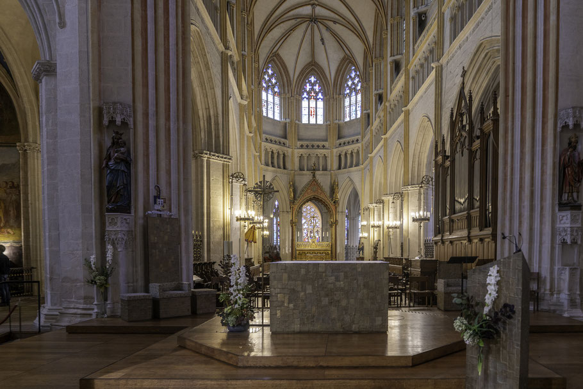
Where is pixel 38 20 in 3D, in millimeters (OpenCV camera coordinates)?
(-4930, -3386, 8680)

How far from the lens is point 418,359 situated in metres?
4.90

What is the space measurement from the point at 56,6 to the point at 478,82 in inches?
470

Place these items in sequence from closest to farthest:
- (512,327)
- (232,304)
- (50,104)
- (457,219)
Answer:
1. (512,327)
2. (232,304)
3. (50,104)
4. (457,219)

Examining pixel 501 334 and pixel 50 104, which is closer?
pixel 501 334

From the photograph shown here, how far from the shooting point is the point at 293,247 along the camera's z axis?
35.4 m

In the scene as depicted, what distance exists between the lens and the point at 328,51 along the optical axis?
36.8 metres

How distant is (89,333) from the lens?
287 inches

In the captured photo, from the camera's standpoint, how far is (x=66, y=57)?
8344 millimetres

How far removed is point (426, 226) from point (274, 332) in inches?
619

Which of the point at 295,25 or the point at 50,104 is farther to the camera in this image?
the point at 295,25

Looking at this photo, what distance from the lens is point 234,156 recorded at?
20.2m

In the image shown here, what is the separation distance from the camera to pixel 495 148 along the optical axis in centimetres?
1073

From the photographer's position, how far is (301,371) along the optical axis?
15.5ft

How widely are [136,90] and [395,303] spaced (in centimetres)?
770

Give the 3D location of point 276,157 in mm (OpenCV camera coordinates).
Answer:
(-1222, -2964, 36125)

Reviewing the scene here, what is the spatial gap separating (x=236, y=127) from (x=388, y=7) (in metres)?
12.8

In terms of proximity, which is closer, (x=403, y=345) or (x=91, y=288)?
(x=403, y=345)

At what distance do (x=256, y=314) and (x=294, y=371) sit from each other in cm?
331

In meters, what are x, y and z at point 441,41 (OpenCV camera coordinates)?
(5.53, -5.66, 16.44)

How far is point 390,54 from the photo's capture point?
1001 inches

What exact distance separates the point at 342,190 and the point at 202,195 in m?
22.7

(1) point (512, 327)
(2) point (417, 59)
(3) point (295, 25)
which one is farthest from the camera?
(3) point (295, 25)
